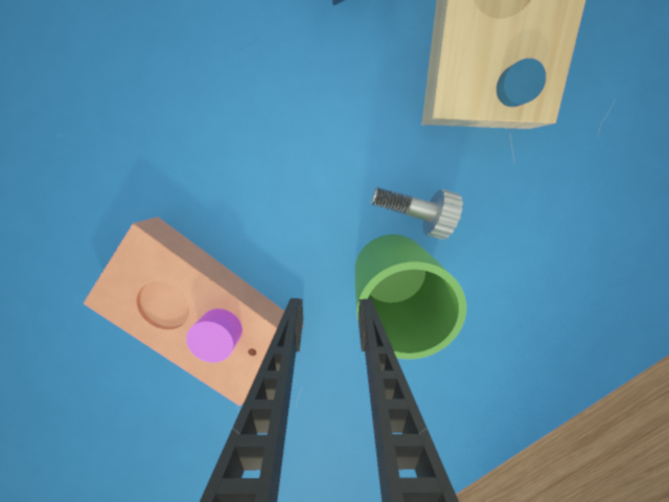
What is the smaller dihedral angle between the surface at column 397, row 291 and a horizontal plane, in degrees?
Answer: Roughly 0°
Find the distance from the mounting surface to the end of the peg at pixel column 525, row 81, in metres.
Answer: Roughly 0.007 metres
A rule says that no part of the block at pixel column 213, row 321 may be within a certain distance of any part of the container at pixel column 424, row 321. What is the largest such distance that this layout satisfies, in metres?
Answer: Roughly 0.051 metres
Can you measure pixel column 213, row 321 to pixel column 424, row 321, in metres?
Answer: Roughly 0.126 metres
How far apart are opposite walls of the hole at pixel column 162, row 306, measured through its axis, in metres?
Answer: Roughly 0.035 metres
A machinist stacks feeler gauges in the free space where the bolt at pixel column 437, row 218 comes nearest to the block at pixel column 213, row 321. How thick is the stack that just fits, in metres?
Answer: Roughly 0.100 metres
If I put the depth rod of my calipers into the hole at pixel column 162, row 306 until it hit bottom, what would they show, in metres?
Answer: Roughly 0.004 metres
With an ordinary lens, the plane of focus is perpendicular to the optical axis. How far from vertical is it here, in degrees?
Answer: Roughly 73°
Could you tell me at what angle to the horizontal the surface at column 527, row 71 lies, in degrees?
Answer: Roughly 0°
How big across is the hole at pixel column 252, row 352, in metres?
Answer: Roughly 0.006 metres
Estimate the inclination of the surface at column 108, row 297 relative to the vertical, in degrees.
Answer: Roughly 90°
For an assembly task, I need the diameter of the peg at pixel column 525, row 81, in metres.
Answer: Roughly 0.020 metres
